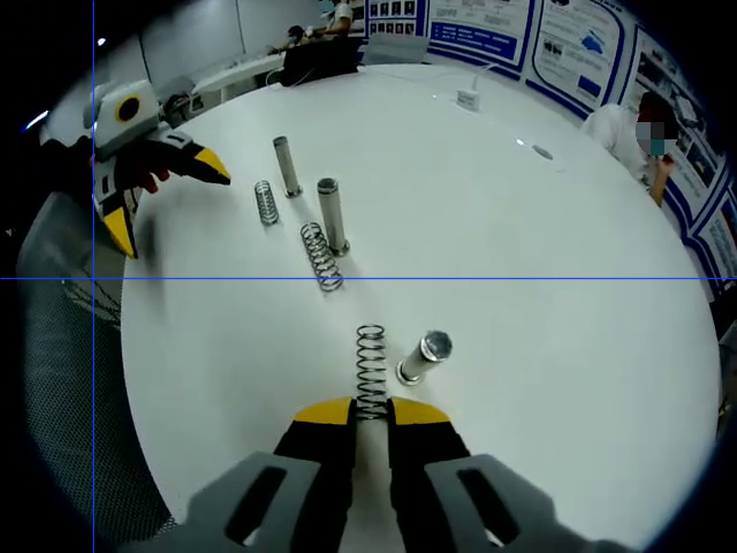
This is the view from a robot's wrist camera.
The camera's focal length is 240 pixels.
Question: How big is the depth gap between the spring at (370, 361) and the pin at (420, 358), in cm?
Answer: ~4.9 centimetres

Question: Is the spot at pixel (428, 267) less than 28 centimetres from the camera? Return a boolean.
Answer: true

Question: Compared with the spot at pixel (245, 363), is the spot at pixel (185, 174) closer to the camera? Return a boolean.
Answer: false

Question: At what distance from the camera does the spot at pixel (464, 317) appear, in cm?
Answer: ~14.5 centimetres

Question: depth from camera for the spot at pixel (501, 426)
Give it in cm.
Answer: ~10.9 centimetres

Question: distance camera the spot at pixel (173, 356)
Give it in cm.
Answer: ~12.6 centimetres

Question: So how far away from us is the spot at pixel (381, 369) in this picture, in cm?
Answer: ~12.9 centimetres

